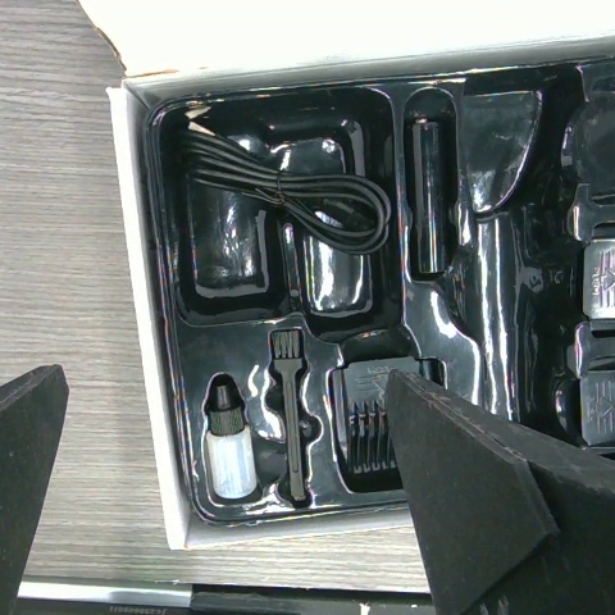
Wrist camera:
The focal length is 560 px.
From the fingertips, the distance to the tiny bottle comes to 11 centimeters.
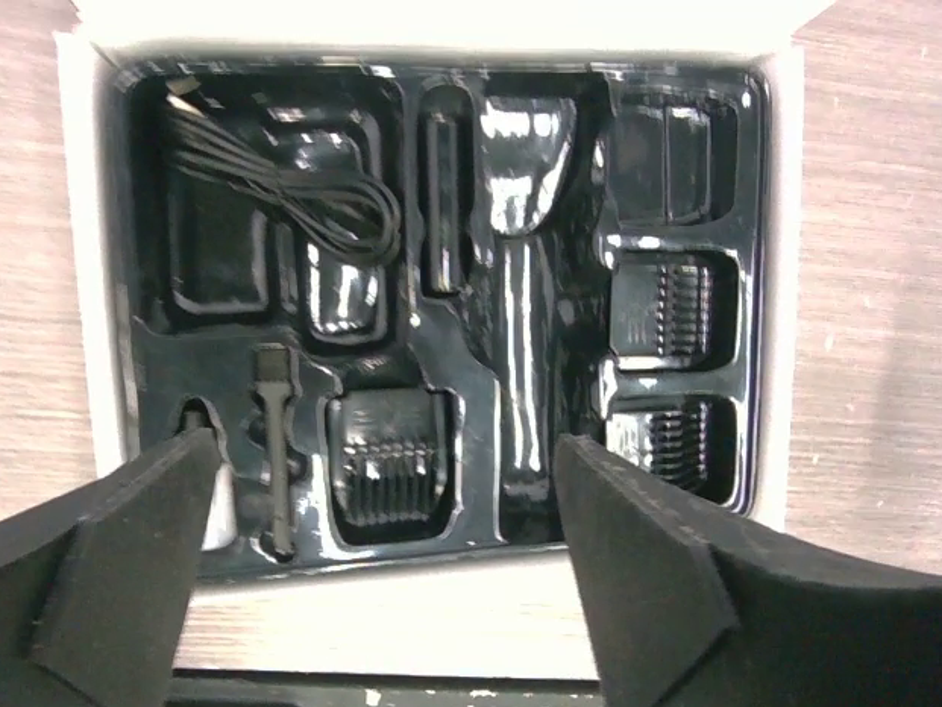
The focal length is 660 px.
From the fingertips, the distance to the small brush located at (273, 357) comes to 11 centimeters.
